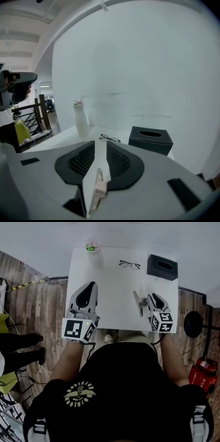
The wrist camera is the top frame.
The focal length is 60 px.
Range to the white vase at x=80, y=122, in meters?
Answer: 0.405
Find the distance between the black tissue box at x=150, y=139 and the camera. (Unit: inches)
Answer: 9.6
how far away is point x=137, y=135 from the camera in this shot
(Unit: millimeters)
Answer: 286
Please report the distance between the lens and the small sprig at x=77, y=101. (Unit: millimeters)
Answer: 386
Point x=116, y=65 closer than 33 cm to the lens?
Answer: no
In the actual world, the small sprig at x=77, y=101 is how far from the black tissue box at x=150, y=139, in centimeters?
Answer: 45.1
